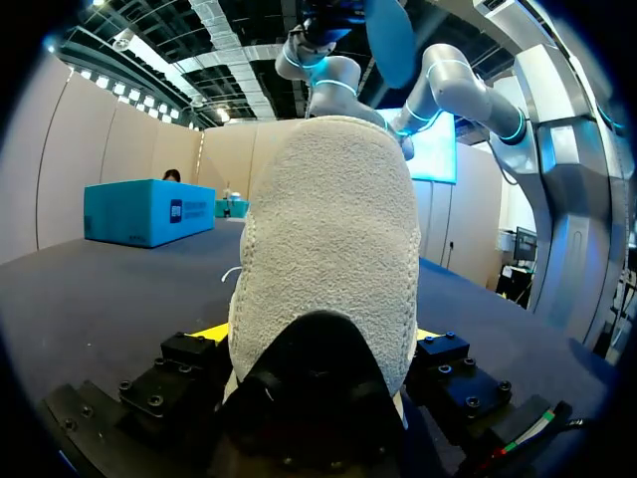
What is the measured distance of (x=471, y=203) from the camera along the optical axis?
2.03 meters

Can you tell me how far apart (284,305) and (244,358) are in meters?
0.03

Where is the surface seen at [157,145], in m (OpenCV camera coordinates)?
(-1.863, -1.149, 1.744)

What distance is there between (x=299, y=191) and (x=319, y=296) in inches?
1.40

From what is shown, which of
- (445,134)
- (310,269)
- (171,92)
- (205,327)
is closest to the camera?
(310,269)

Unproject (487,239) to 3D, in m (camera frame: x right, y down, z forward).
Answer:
(2.206, -0.057, 2.068)

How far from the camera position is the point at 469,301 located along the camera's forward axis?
0.785ft

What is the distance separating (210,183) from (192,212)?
2.23 metres

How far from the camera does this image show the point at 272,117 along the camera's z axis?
5079 mm

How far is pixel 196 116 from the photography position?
15.083 ft

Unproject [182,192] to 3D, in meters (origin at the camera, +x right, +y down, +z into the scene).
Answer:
(-0.335, -0.128, 0.439)

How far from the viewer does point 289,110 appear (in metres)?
5.10

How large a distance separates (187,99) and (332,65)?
6.24 m

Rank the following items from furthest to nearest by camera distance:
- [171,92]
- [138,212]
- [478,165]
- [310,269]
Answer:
[171,92] → [478,165] → [138,212] → [310,269]

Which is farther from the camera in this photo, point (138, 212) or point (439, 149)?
point (439, 149)

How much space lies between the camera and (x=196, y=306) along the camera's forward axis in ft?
0.57

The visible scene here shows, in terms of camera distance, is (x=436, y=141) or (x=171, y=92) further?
(x=171, y=92)

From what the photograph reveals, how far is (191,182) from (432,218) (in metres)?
3.00

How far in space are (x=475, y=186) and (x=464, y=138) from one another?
5.970 feet

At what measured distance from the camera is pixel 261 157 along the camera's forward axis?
2.27m

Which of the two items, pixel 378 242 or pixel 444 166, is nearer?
pixel 378 242

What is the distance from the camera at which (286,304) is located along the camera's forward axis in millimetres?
64

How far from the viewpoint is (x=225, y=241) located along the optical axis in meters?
0.49
